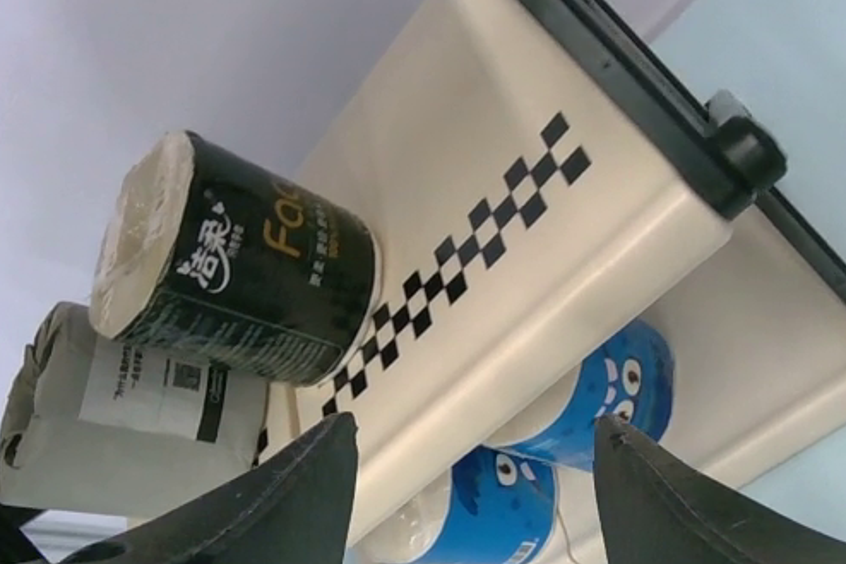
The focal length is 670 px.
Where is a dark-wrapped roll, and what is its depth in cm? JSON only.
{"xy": [240, 258], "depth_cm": 28.0}
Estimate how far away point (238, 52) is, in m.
0.53
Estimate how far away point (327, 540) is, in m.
0.12
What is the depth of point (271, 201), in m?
0.29
